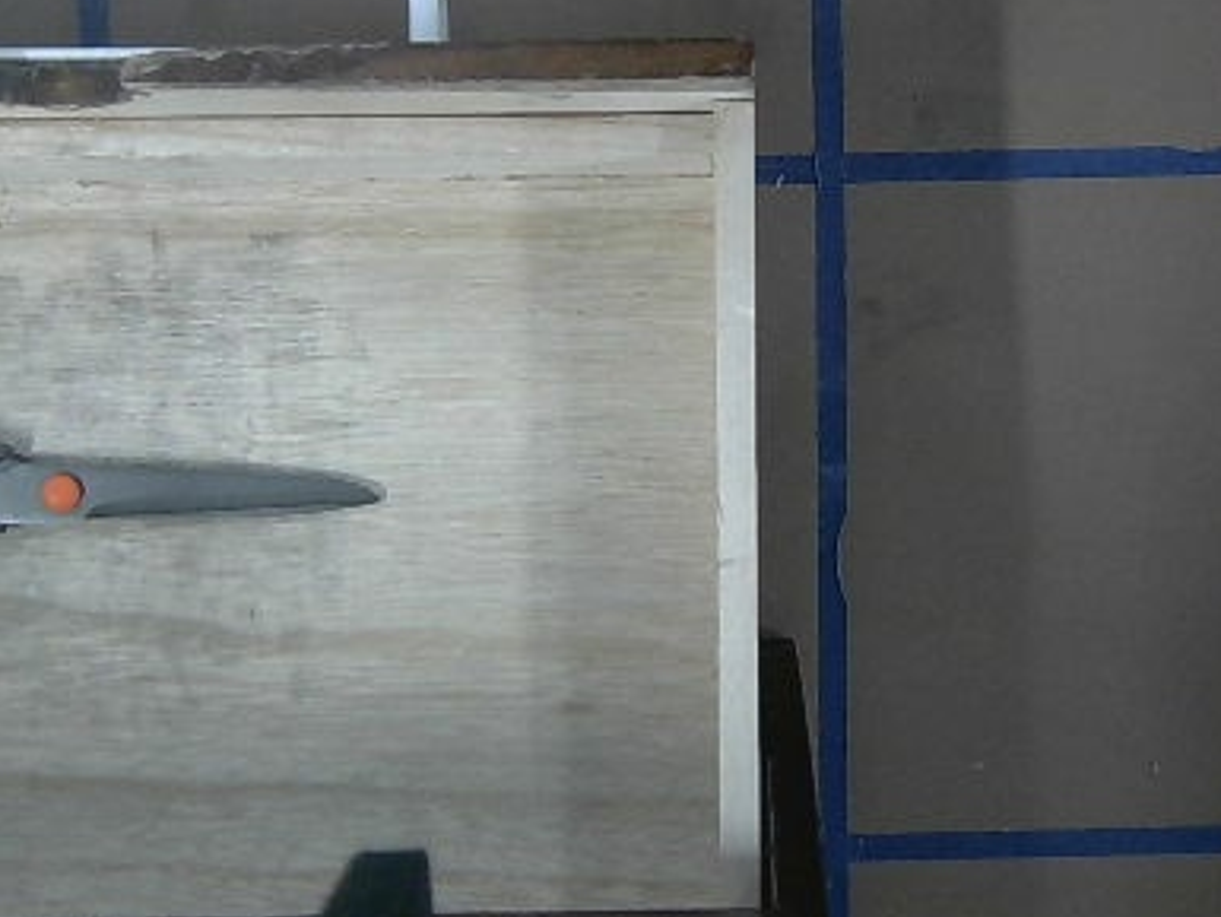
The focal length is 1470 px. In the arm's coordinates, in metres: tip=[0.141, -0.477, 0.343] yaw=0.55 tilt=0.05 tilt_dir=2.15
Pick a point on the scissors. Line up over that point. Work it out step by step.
Scissors: at (30, 490)
Where the gripper would land: (802, 452)
Offset right in the picture: about -0.203 m
Offset up in the picture: about 0.009 m, ignoring height (the point only appears below the landing spot because of the viewpoint)
Picture right, in the arm's axes = (cos(yaw), sin(yaw)) = (cos(0.55), sin(0.55)) = (0.853, 0.523)
Picture up, in the arm's axes = (-sin(yaw), cos(yaw)) = (-0.523, 0.853)
Move = offset right * picture right + offset up * picture up = -0.203 * (0.853, 0.523) + 0.009 * (-0.523, 0.853) = (-0.178, -0.098) m
New position = tip + move = (0.141, -0.477) + (-0.178, -0.098) = (-0.037, -0.575) m
Length of the move = sqrt((-0.178)^2 + (-0.098)^2) = 0.203 m
Lined up to begin with (within 0.02 m)? 0.203 >= 0.02, so no
